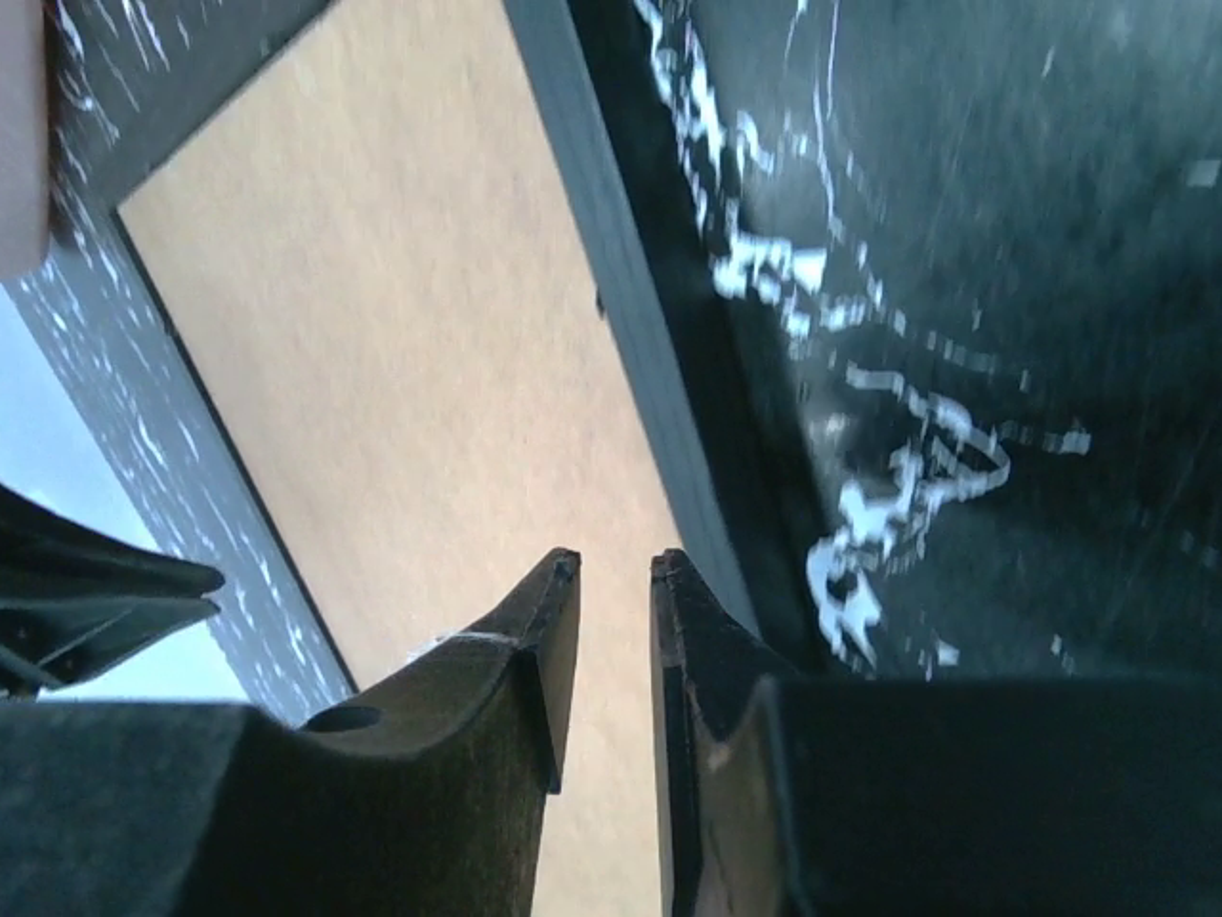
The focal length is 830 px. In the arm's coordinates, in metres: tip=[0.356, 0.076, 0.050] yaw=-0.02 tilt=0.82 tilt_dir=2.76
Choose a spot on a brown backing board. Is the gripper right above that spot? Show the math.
Brown backing board: pixel (350, 224)
Going straight down, the gripper lands at: (701, 503)
Error right in the picture: about -0.123 m
Error up in the picture: about 0.028 m
Picture right, in the arm's axes = (cos(yaw), sin(yaw)) = (cos(-0.02), sin(-0.02)) = (1.000, -0.020)
Picture up, in the arm's axes = (-sin(yaw), cos(yaw)) = (0.020, 1.000)
Move = error right * picture right + error up * picture up = -0.123 * (1.000, -0.020) + 0.028 * (0.020, 1.000) = (-0.122, 0.030) m
Goal = tip + move = (0.356, 0.076) + (-0.122, 0.030) = (0.234, 0.106) m
Length of the move = sqrt((-0.122)^2 + 0.030^2) = 0.126 m
Lined up (within 0.02 m)? 0.126 >= 0.02, so no
